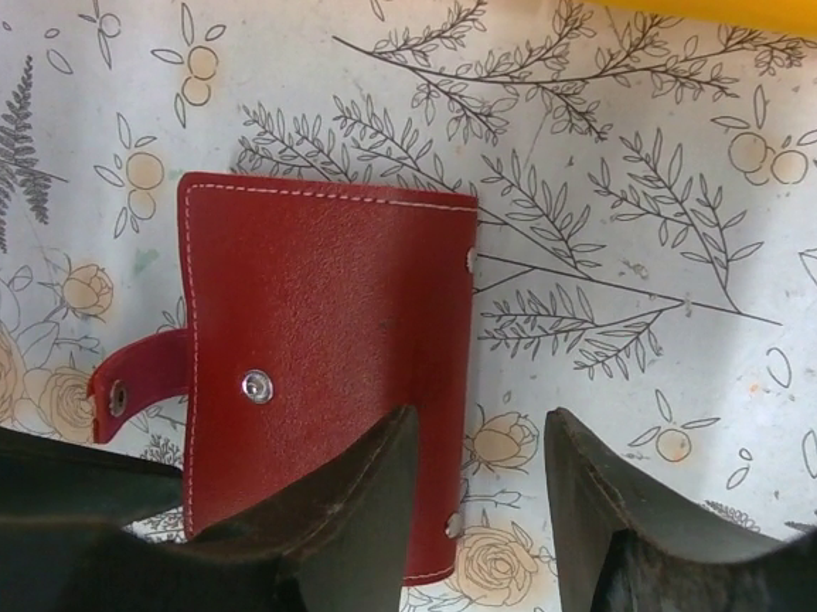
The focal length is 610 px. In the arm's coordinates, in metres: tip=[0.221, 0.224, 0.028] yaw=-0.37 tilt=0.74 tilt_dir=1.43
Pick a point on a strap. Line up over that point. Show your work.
Strap: pixel (140, 376)
Where the gripper would land: (498, 399)
Error right in the image ≈ -0.089 m
Error up in the image ≈ 0.009 m
Image right, in the arm's axes = (cos(yaw), sin(yaw)) = (cos(-0.37), sin(-0.37)) = (0.932, -0.362)
Image up, in the arm's axes = (-sin(yaw), cos(yaw)) = (0.362, 0.932)
Move = error right * image right + error up * image up = -0.089 * (0.932, -0.362) + 0.009 * (0.362, 0.932) = (-0.080, 0.041) m
New position = tip + move = (0.221, 0.224) + (-0.080, 0.041) = (0.141, 0.265) m
Length of the move = sqrt((-0.080)^2 + 0.041^2) = 0.090 m
Lined up before the move (within 0.02 m)? 0.090 >= 0.02, so no
